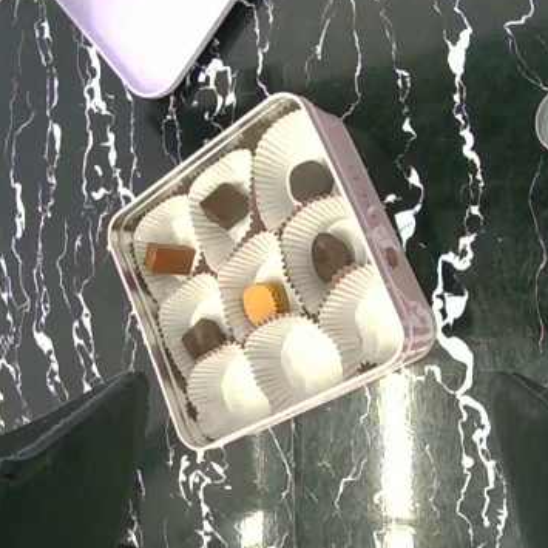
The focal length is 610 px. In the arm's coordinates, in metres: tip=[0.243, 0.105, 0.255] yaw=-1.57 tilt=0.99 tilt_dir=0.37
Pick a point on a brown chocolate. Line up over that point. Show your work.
Brown chocolate: pixel (227, 207)
Spot straight below the gripper: (517, 346)
Error right in the image ≈ -0.194 m
Error up in the image ≈ 0.098 m
Image right, in the arm's axes = (cos(yaw), sin(yaw)) = (cos(-1.57), sin(-1.57)) = (0.001, -1.000)
Image up, in the arm's axes = (-sin(yaw), cos(yaw)) = (1.000, 0.001)
Move = error right × image right + error up × image up = -0.194 × (0.001, -1.000) + 0.098 × (1.000, 0.001) = (0.098, 0.194) m
Target = tip + move = (0.243, 0.105) + (0.098, 0.194) = (0.341, 0.299) m
Length of the move = √(0.098² + 0.194²) = 0.217 m
Lined up before the move (within 0.02 m)? 0.217 ≥ 0.02, so no
